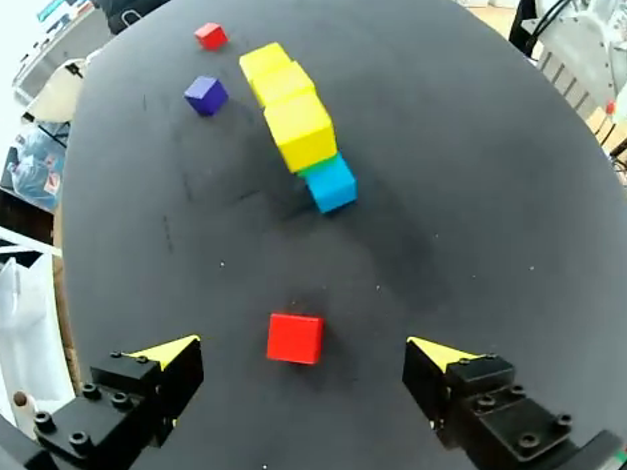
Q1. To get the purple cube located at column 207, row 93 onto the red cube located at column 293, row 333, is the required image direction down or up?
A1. down

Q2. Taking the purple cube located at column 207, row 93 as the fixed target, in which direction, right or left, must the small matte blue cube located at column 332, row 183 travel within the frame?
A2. left

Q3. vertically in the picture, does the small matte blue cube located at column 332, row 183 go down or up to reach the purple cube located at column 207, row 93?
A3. up

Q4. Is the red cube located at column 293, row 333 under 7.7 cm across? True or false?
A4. True.

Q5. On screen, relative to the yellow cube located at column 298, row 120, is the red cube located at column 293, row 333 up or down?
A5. down

